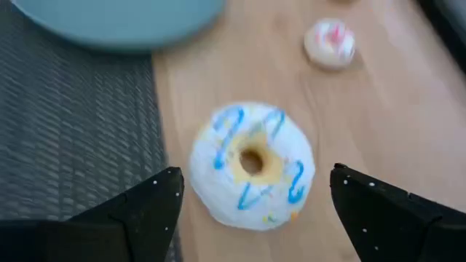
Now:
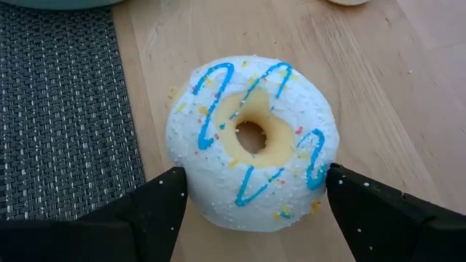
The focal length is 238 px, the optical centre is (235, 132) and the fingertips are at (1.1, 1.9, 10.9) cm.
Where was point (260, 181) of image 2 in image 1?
[255, 193]
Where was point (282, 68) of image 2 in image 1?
[280, 117]
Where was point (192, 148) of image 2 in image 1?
[209, 167]
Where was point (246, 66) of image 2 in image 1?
[253, 112]
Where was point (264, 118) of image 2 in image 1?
[262, 150]
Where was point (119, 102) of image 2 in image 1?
[155, 128]
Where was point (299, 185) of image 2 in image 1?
[283, 199]
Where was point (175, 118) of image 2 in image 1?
[198, 145]
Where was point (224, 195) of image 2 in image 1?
[229, 201]
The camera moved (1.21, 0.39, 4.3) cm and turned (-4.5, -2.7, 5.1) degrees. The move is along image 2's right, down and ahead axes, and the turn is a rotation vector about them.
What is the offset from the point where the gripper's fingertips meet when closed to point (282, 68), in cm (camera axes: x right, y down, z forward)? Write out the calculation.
Match in image 1: (280, 117)
Lens distortion: small
Without the rotation = (280, 117) rotated by (4.5, 2.7, -5.1) degrees = (290, 93)
Disparity in y = 93 - 68 = 25 px
Pixels from centre = 93 - 132 = -39 px
Depth = (focal length × move down - pixels from centre × move ahead) / disparity = (238 × 0.39 - (-39) × 4.3) / 25 = (92.82 - (-167.7)) / 25 = 260.52 / 25 = 10.4 cm
Right of the camera = (x - centre x) × depth / focal length = (282 - 235) × 10.4 / 238 = 2.1 cm
Down from the camera = (y - centre y) × depth / focal length = (68 - 132) × 10.4 / 238 = -2.8 cm
Offset = (right, down, depth) - fingertips = (2.1, -2.8, 10.4) - (1.1, 1.9, 10.9) = (1.0, -4.7, -0.5) cm
If I closed now, would that point be between the fingertips? no
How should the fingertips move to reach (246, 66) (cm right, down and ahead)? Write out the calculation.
Match in image 1: (253, 112)
Lens distortion: small
Without the rotation = (253, 112) rotated by (4.5, 2.7, -5.1) degrees = (262, 91)
Disparity in y = 91 - 66 = 25 px
Pixels from centre = 91 - 132 = -41 px
Depth = (focal length × move down - pixels from centre × move ahead) / disparity = (238 × 0.39 - (-41) × 4.3) / 25 = (92.82 - (-176.3)) / 25 = 269.12 / 25 = 10.8 cm
Right of the camera = (x - centre x) × depth / focal length = (246 - 235) × 10.8 / 238 = 0.5 cm
Down from the camera = (y - centre y) × depth / focal length = (66 - 132) × 10.8 / 238 = -3.0 cm
Offset = (right, down, depth) - fingertips = (0.5, -3.0, 10.8) - (1.1, 1.9, 10.9) = (-0.6, -4.9, -0.1) cm
If I closed now, would that point be between the fingertips? no
